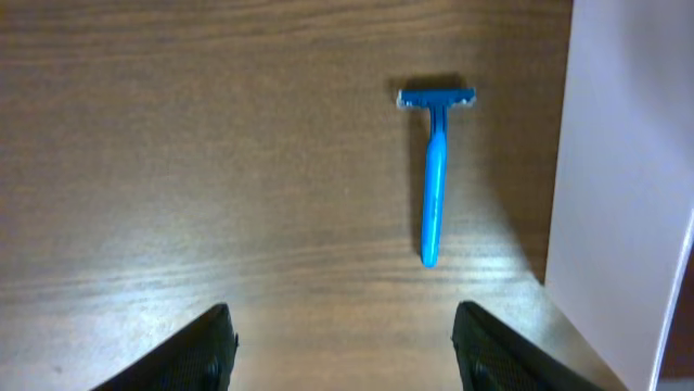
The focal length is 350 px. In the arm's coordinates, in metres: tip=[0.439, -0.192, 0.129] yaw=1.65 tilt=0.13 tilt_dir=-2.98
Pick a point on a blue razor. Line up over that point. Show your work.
Blue razor: at (435, 99)
Going straight down, the gripper lands at: (349, 180)
Offset right in the picture ~ 0.048 m
Offset up in the picture ~ 0.051 m
Picture right, in the arm's axes = (cos(yaw), sin(yaw)) = (cos(1.65), sin(1.65)) = (-0.079, 0.997)
Picture up, in the arm's axes = (-sin(yaw), cos(yaw)) = (-0.997, -0.079)
Move = offset right * picture right + offset up * picture up = 0.048 * (-0.079, 0.997) + 0.051 * (-0.997, -0.079) = (-0.055, 0.044) m
Goal = tip + move = (0.439, -0.192) + (-0.055, 0.044) = (0.384, -0.148) m
Distance to move = sqrt((-0.055)**2 + 0.044**2) = 0.070 m
Lined up before moving (within 0.02 m)? 0.070 >= 0.02, so no
